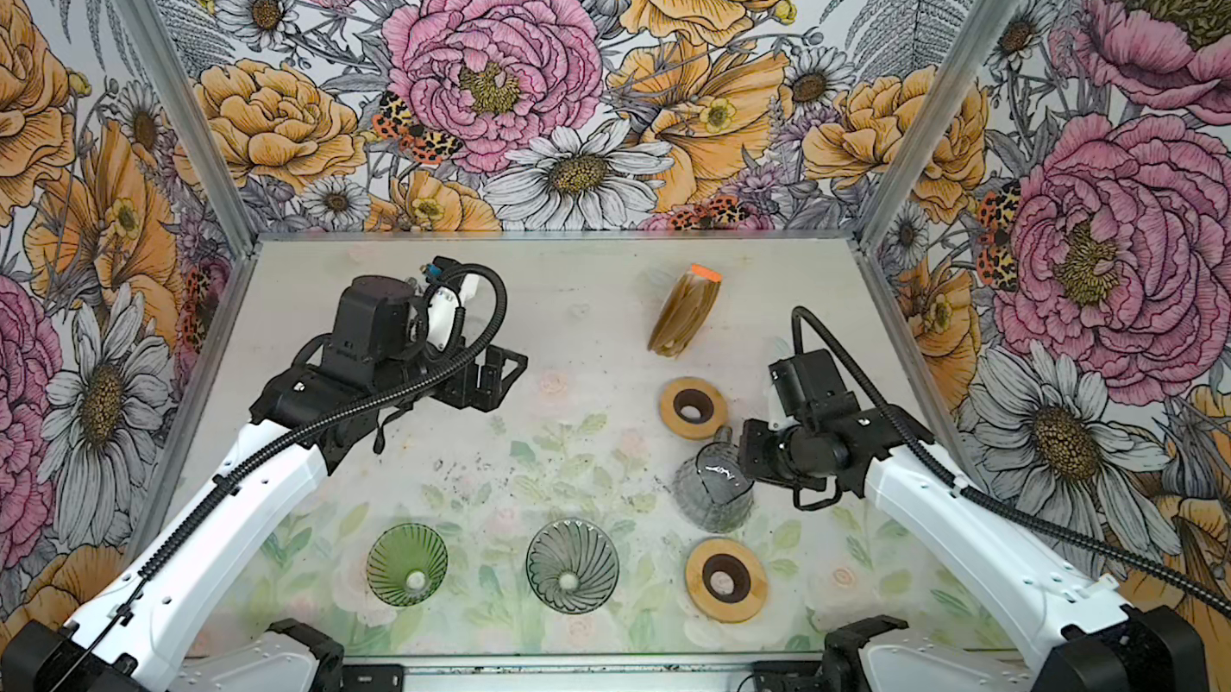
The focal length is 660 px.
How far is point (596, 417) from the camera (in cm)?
99.7
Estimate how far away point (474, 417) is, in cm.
99.9
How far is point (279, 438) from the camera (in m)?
0.480
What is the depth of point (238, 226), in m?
1.238
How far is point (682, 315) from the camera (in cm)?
104.9
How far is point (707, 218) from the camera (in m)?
1.273
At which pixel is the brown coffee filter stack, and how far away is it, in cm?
(686, 306), 104.7 cm
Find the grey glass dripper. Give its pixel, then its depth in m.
(573, 566), 0.830 m
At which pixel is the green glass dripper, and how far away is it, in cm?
(407, 564), 83.0 cm
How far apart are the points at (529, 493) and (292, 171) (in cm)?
71.2
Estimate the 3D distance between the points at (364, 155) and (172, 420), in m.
0.535
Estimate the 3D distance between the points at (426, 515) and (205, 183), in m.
0.698
